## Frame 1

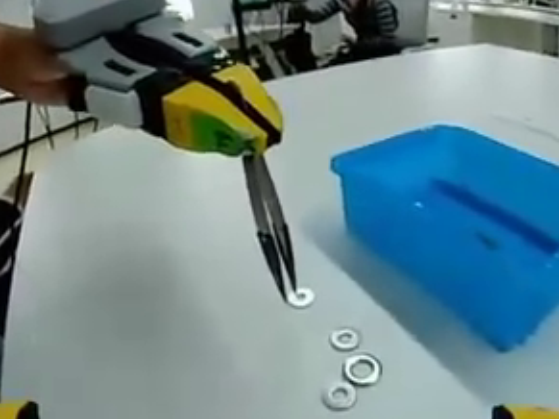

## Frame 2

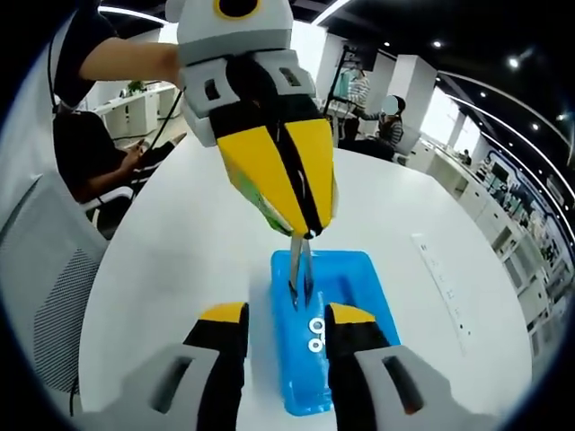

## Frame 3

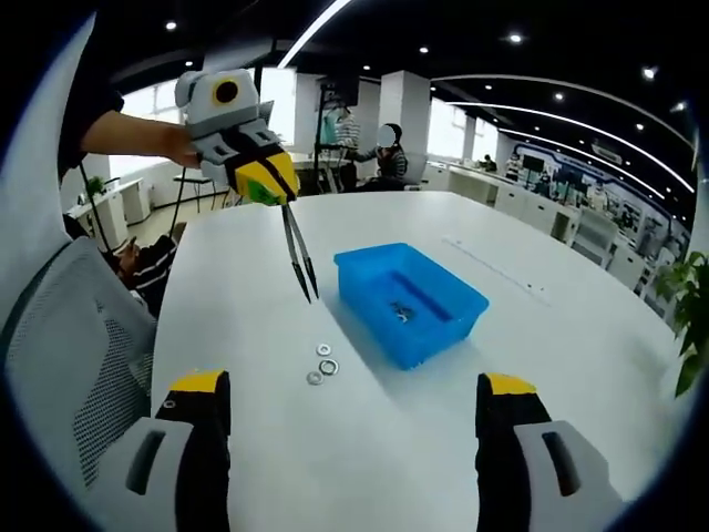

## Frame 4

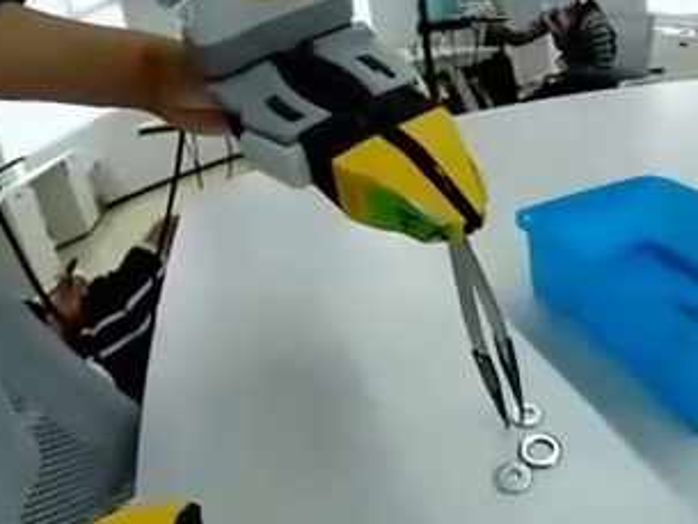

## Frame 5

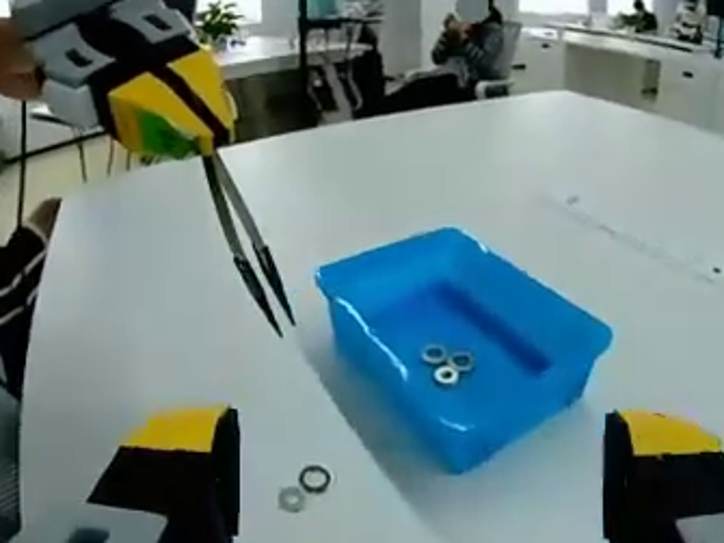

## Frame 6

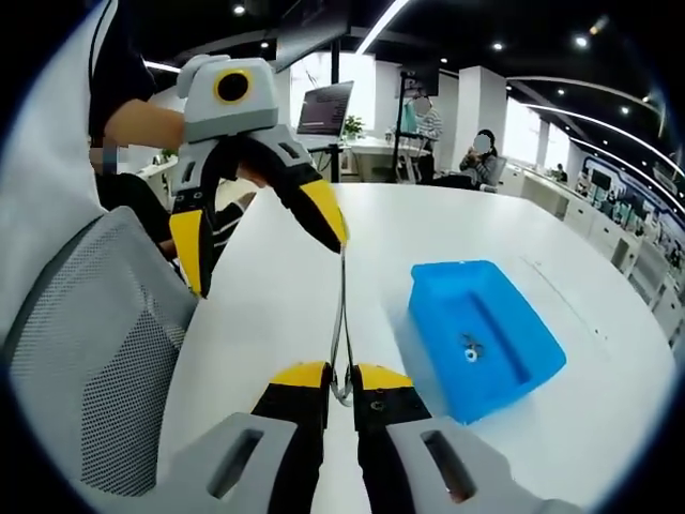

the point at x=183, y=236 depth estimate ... 95 mm
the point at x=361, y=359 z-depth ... 198 mm
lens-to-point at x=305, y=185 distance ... 131 mm
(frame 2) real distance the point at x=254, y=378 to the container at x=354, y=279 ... 172 mm
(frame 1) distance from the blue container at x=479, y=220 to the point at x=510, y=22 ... 3235 mm
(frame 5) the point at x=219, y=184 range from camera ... 173 mm
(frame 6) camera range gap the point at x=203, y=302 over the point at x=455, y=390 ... 98 mm
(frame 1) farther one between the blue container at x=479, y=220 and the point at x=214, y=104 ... the blue container at x=479, y=220
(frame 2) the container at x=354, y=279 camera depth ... 232 mm
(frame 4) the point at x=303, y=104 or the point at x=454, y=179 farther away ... the point at x=303, y=104
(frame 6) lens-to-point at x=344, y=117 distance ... 665 mm
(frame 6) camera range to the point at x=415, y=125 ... 1516 mm
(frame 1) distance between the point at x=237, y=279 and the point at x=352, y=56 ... 2068 mm
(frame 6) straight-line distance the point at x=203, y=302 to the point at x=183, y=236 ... 188 mm
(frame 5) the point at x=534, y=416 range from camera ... 235 mm
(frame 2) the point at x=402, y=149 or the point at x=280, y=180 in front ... the point at x=280, y=180
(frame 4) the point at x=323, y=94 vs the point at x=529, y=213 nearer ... the point at x=323, y=94
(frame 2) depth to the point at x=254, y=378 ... 137 mm
